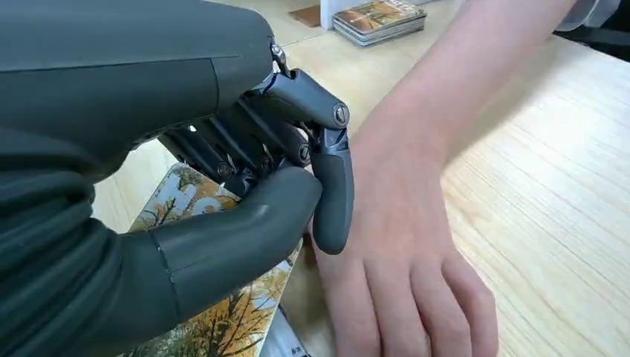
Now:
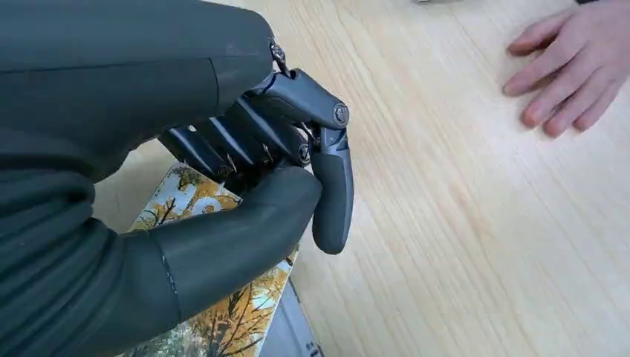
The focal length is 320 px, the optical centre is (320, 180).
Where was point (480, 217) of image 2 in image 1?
[468, 201]
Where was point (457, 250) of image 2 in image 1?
[452, 236]
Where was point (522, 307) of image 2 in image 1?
[542, 277]
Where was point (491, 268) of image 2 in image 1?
[494, 246]
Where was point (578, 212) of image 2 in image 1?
[571, 174]
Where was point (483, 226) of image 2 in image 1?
[473, 208]
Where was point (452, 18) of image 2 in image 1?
[396, 50]
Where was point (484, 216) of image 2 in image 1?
[471, 198]
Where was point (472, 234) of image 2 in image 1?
[463, 218]
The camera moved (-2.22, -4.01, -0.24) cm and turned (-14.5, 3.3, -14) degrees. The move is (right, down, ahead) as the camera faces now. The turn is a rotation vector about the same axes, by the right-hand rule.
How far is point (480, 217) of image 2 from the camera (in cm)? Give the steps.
Match in image 1: (468, 201)
Lens distortion: small
Without the rotation = (468, 201) rotated by (14.5, -3.3, 14) degrees = (447, 153)
Shift in y = 153 - 217 = -64 px
Pixels from centre = 153 - 180 = -27 px
Depth = (focal length * move down - pixels from centre * move ahead) / shift = (320 * (-4.01) - (-27) * (-0.24)) / (-64) = (-1283.2 - 6.48) / (-64) = -1289.68 / (-64) = 20.2 cm
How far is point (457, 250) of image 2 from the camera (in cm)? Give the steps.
Match in image 1: (452, 236)
Lens distortion: small
Without the rotation = (452, 236) rotated by (14.5, -3.3, 14) degrees = (421, 182)
Shift in y = 182 - 250 = -68 px
Pixels from centre = 182 - 180 = 2 px
Depth = (focal length * move down - pixels from centre * move ahead) / shift = (320 * (-4.01) - 2 * (-0.24)) / (-68) = (-1283.2 - (-0.48)) / (-68) = -1282.72 / (-68) = 18.9 cm
